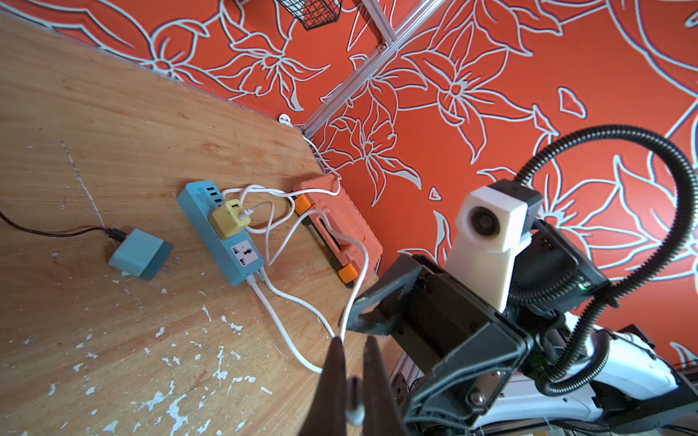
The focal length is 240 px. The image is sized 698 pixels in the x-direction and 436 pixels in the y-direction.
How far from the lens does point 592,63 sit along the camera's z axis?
0.563 m

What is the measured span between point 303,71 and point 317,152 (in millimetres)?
271

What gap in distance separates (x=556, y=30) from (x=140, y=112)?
907 millimetres

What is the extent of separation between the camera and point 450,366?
0.438 ft

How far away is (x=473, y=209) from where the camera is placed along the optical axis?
0.177m

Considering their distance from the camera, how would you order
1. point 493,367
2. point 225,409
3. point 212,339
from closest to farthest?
point 493,367 → point 225,409 → point 212,339

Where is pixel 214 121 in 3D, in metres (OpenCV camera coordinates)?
(-0.303, -0.184, 0.534)

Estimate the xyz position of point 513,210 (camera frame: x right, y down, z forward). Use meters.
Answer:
(0.103, 0.000, 0.157)

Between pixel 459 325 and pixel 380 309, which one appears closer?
pixel 459 325

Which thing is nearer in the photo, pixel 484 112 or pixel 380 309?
pixel 380 309

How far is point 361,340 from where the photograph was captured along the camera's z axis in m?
0.526

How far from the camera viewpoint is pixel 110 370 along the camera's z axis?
232 mm

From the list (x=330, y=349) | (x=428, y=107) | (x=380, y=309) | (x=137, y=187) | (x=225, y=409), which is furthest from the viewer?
(x=428, y=107)

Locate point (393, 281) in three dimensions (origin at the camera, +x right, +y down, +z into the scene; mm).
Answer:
(32, 51, 189)

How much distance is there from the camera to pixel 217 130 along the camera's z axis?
0.525m

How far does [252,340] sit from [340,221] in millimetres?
327

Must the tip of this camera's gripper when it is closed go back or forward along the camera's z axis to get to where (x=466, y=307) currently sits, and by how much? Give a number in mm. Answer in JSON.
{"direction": "forward", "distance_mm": 80}

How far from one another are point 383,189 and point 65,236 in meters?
0.691

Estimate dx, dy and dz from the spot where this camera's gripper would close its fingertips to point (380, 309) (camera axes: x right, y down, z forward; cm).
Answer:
(2.4, 2.9, 11.5)

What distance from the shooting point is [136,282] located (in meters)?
0.283

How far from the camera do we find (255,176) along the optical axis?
54.1 centimetres

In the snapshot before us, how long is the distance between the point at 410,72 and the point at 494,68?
0.231m

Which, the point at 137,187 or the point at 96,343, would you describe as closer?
the point at 96,343

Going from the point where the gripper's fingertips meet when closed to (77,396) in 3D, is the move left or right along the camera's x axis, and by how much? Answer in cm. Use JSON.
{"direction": "left", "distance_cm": 23.7}

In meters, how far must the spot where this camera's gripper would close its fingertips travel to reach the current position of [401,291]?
0.114

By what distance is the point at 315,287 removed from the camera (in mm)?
502

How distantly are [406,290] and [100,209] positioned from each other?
365mm
